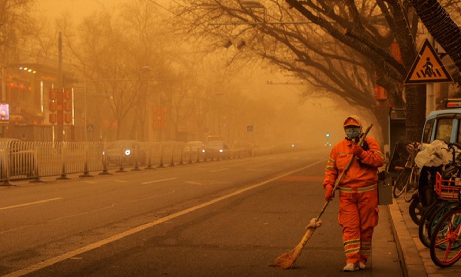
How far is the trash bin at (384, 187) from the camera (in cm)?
735.9
